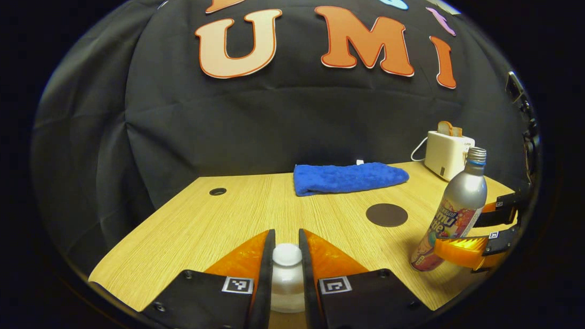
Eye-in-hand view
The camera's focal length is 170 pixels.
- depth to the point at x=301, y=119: 54.9 cm
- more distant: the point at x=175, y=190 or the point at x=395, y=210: the point at x=175, y=190
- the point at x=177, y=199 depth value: 43.4 cm
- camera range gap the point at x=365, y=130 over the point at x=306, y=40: 14.1 cm
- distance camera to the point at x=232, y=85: 49.3 cm
